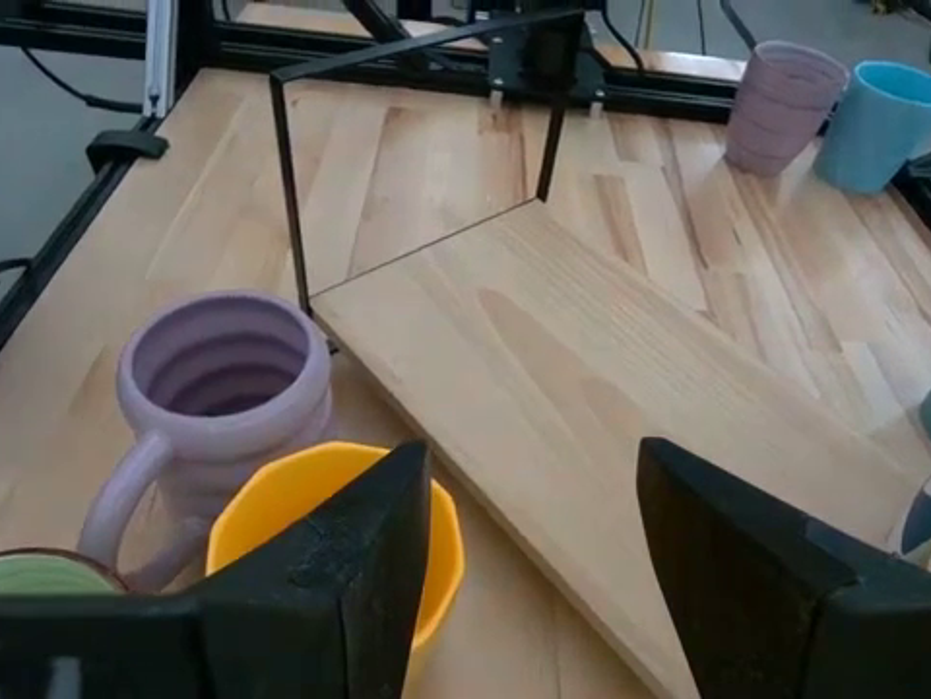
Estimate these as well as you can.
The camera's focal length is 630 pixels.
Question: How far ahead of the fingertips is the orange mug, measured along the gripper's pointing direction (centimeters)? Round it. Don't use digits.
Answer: twelve centimetres

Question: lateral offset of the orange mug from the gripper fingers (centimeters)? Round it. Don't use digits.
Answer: left: nine centimetres

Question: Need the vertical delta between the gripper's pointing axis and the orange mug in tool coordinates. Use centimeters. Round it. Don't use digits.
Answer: down: eight centimetres

